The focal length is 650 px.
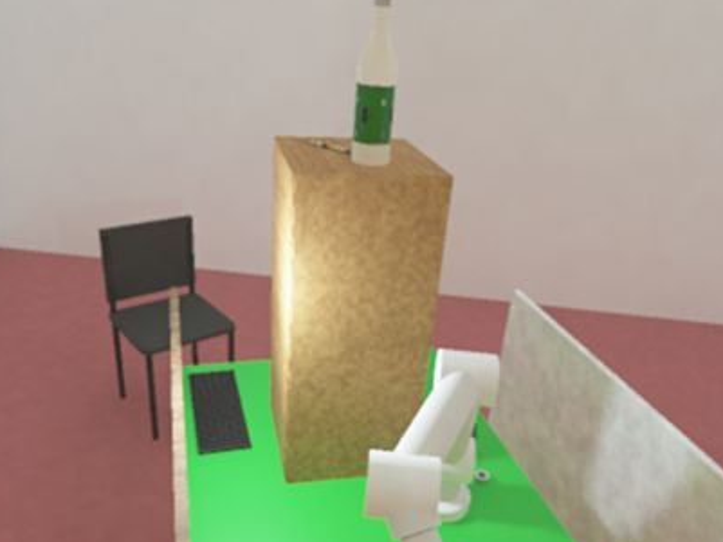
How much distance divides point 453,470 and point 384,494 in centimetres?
45.3

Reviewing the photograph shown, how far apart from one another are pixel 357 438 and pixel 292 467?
0.161 metres

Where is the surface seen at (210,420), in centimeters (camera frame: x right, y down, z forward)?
(-38.9, 38.5, 163.4)

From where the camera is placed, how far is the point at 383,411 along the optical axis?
1438 millimetres

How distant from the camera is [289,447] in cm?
141.9

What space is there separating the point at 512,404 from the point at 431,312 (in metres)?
0.926

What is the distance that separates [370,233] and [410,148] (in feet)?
0.961

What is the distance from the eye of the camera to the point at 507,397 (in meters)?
2.173

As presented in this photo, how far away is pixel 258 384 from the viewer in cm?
183.3

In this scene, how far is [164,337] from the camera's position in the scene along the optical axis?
270.2 cm

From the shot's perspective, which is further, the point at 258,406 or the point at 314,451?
the point at 258,406

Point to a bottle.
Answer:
(375, 92)

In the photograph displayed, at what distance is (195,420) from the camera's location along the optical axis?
163.4 cm

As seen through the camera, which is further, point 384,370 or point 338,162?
point 384,370

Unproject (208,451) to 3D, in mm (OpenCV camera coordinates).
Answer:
(-370, 436, 1531)

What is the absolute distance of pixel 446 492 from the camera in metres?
1.384

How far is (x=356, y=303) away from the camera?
131.3cm

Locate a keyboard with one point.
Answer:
[219,413]
